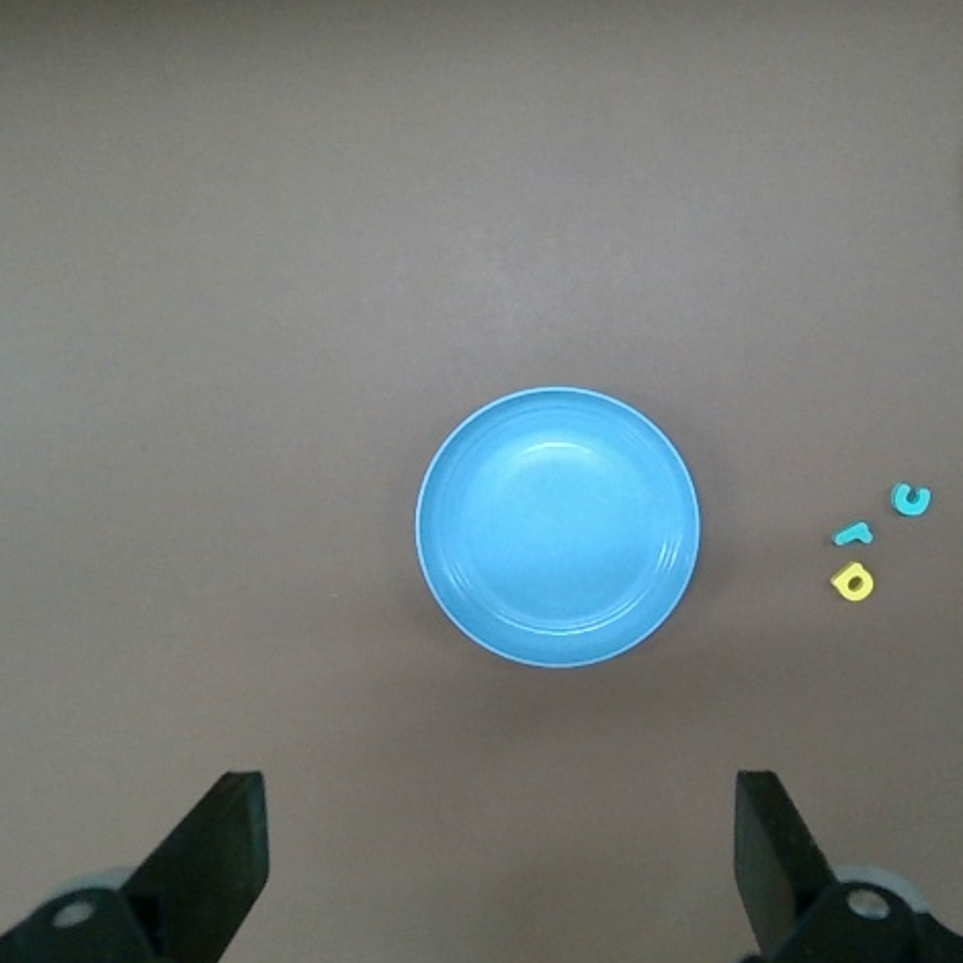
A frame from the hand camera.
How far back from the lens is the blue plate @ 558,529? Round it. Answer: 0.57m
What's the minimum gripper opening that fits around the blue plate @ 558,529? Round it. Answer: 0.20m
